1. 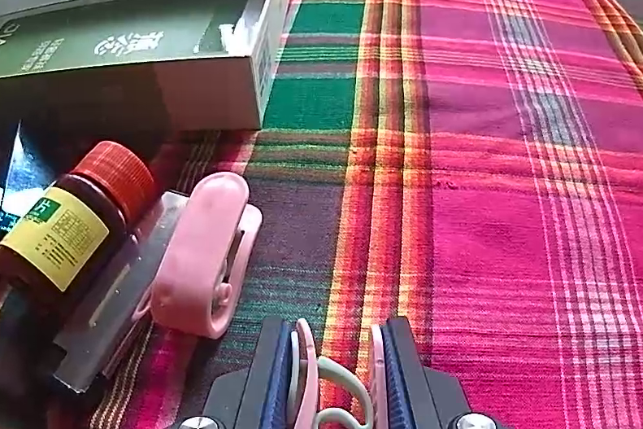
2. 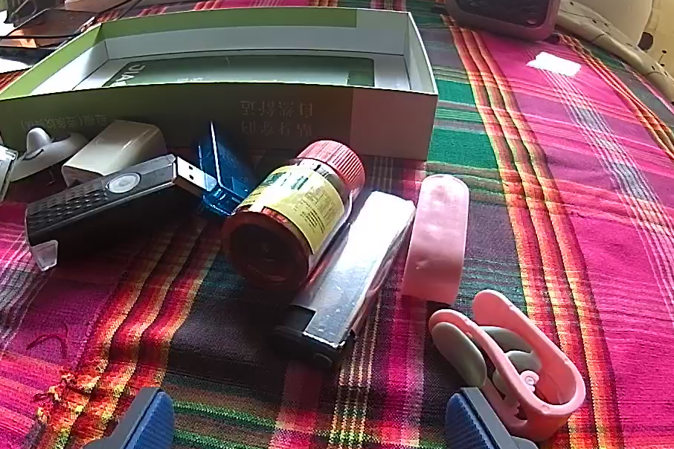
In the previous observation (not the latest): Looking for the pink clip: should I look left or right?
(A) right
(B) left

B

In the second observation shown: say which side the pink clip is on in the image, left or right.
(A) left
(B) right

B

